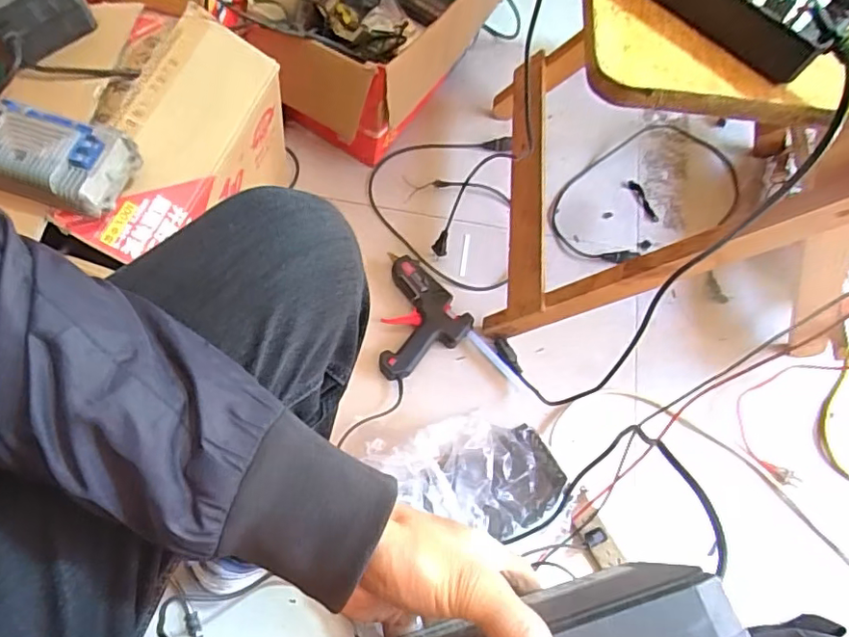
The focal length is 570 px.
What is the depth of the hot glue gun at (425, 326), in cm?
88.8
